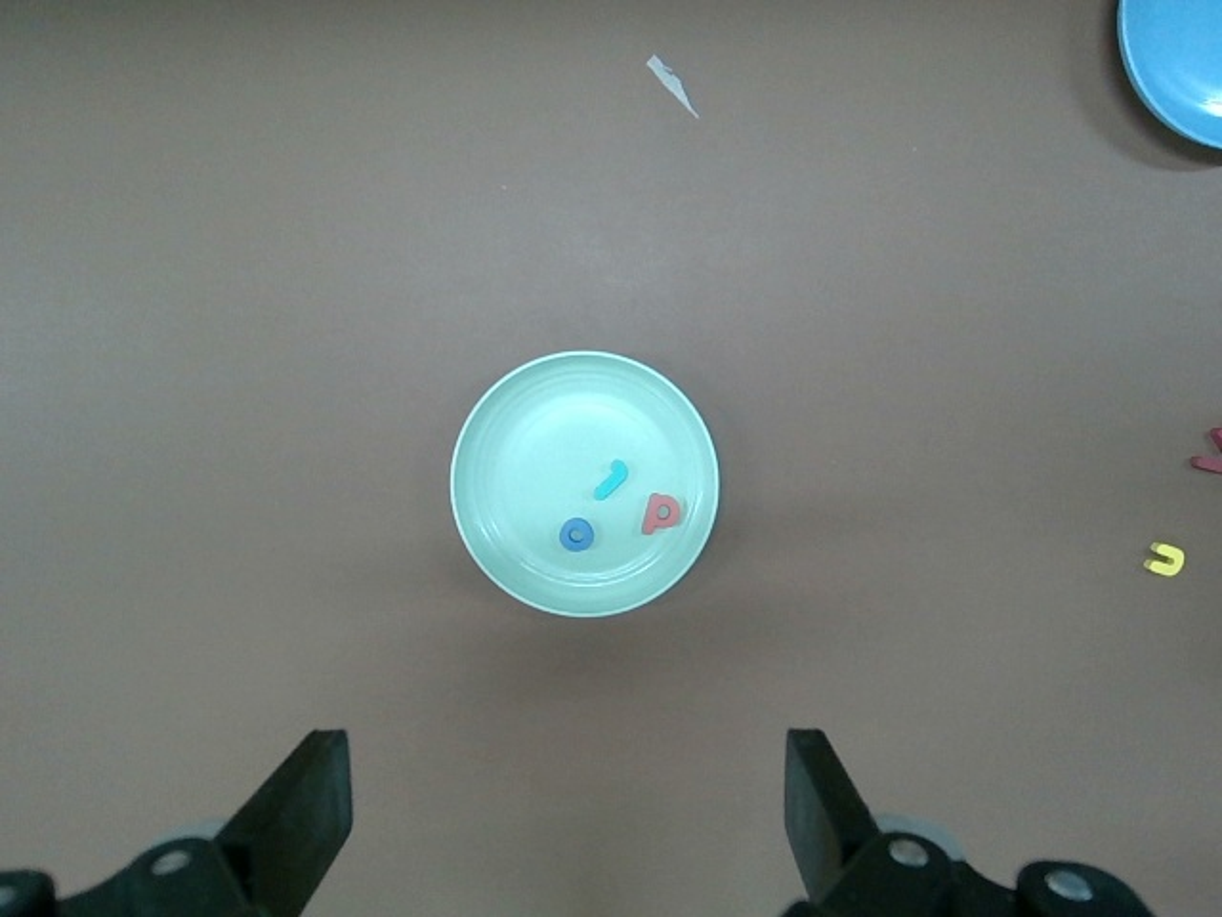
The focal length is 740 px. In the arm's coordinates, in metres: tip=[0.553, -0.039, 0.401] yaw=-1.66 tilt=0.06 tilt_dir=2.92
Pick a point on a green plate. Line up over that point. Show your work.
Green plate: pixel (585, 484)
Where the gripper would land: (607, 470)
Gap right in the picture ≈ -0.018 m
Gap up in the picture ≈ -0.011 m
Picture right, in the arm's axes = (cos(yaw), sin(yaw)) = (cos(-1.66), sin(-1.66)) = (-0.089, -0.996)
Picture up, in the arm's axes = (-sin(yaw), cos(yaw)) = (0.996, -0.089)
Move = gap right · picture right + gap up · picture up = -0.018 · (-0.089, -0.996) + (-0.011) · (0.996, -0.089) = (-0.009, 0.019) m
Goal = tip + move = (0.553, -0.039) + (-0.009, 0.019) = (0.544, -0.020) m
Length of the move = √((-0.009)² + 0.019²) = 0.021 m
Lined up already (within 0.02 m)? 0.021 ≥ 0.02, so no
